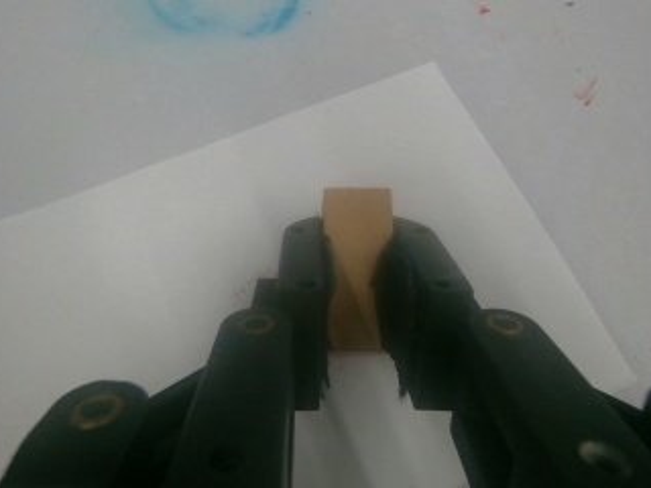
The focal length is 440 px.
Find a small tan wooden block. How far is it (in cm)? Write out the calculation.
Position in the image: (357, 208)
Opposite edges: (358, 190), (358, 350)
Size in pixels = 350 - 190 = 160 px
Actual size ~ 3.4 cm
Distance = focal length * actual size / size in pixels = 440 * 3.4 / 160 = 9.3 cm
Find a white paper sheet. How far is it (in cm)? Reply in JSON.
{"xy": [104, 279], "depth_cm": 11.1}
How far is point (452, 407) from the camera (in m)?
0.080
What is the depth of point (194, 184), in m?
0.120
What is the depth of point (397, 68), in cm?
13.6
